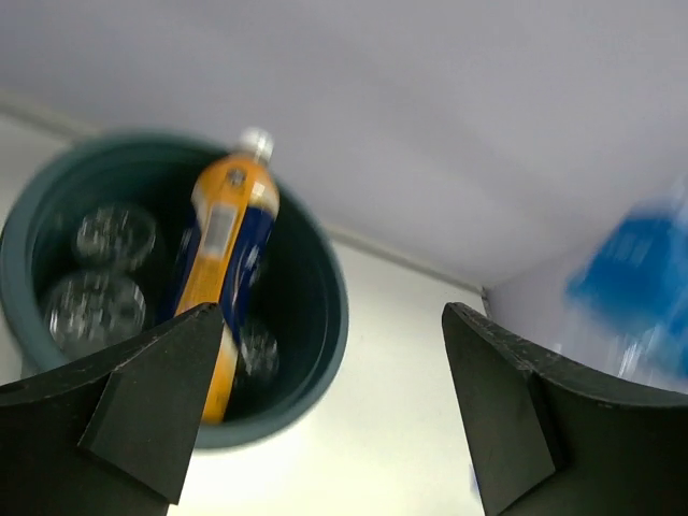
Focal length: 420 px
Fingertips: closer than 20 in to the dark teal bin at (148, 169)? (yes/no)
Yes.
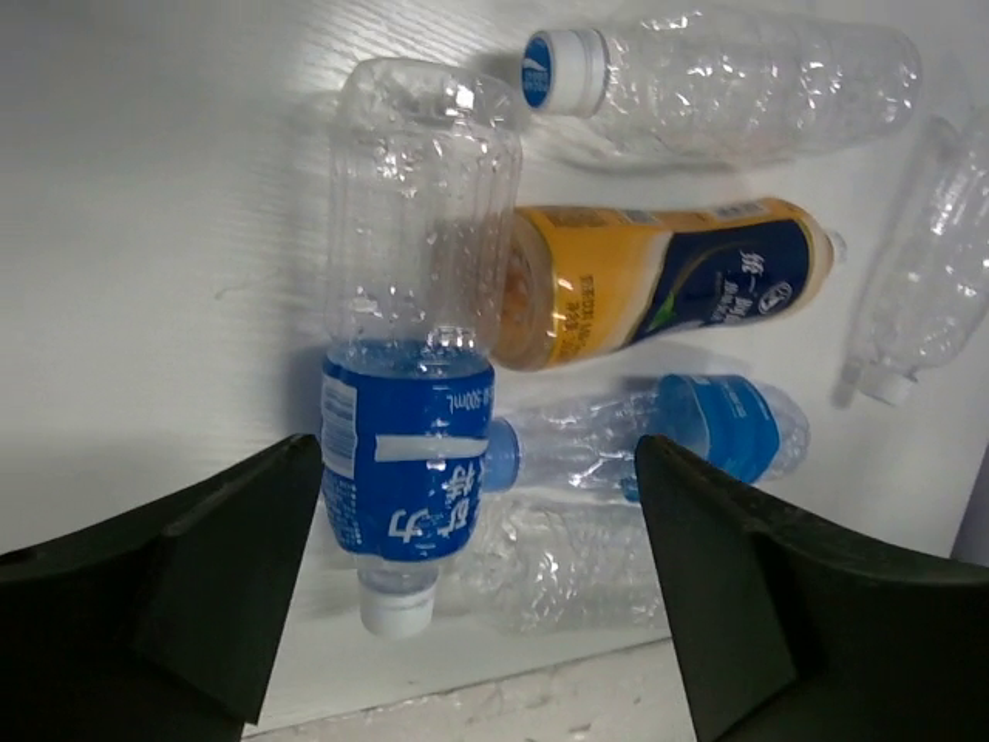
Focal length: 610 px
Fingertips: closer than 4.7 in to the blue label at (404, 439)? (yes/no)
Yes.
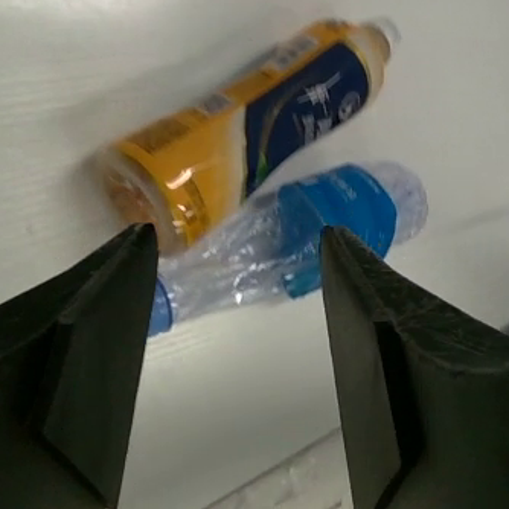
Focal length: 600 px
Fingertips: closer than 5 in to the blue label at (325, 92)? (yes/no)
No.
